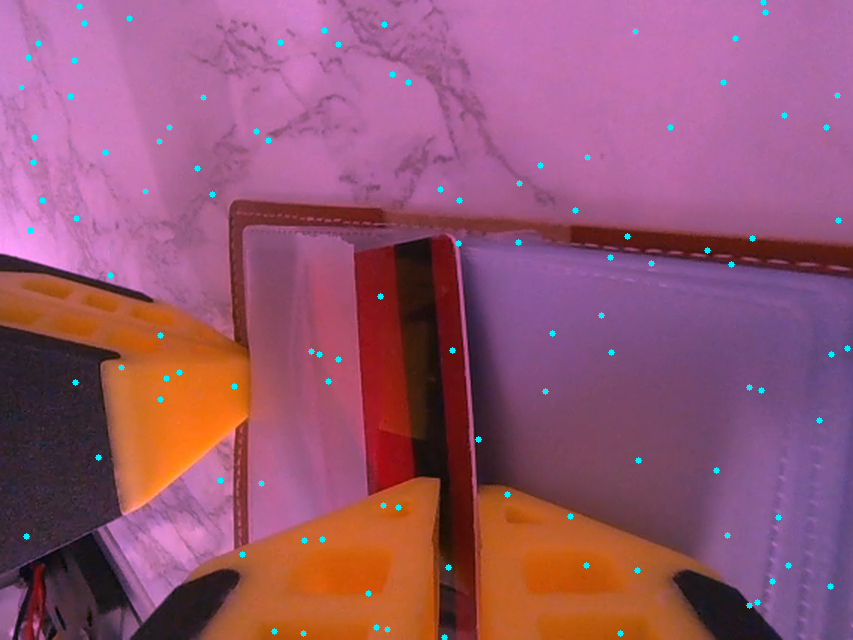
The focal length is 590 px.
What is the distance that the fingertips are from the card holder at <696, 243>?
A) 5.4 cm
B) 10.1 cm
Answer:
A)
